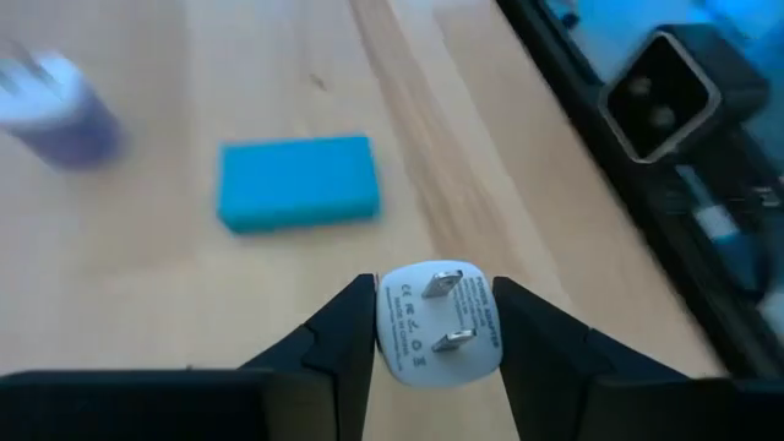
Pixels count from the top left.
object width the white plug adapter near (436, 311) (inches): 1
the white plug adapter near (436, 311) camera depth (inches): 4
